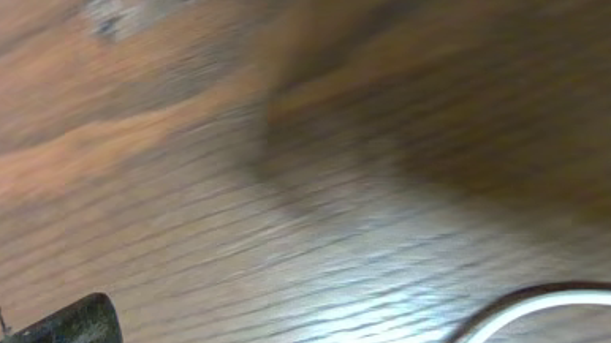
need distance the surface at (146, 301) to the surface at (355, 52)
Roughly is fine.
roughly 4 inches
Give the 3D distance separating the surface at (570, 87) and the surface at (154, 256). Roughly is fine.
Best guess: 5 inches.
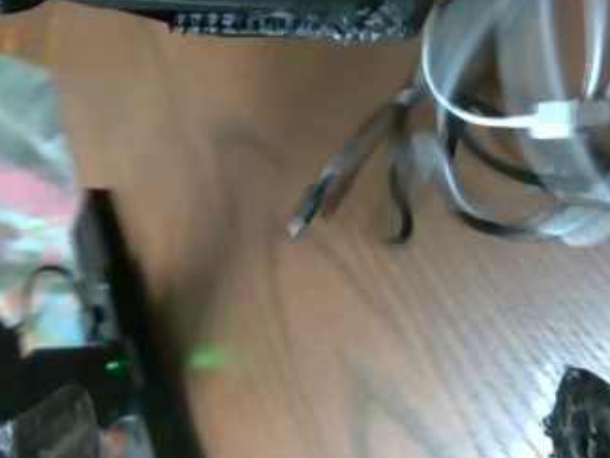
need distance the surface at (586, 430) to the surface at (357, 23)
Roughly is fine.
roughly 4 inches
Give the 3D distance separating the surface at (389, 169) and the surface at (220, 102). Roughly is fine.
Best guess: 7 inches.
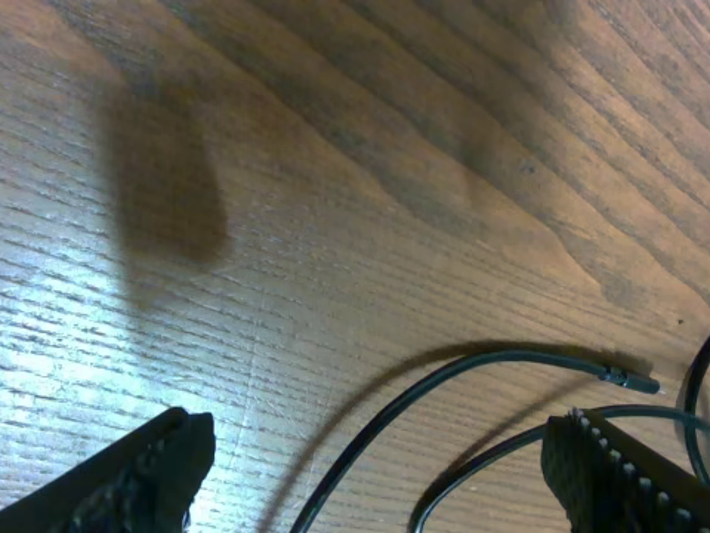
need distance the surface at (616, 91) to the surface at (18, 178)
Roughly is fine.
roughly 7 inches
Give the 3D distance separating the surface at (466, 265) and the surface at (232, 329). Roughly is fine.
Best guess: 3 inches.
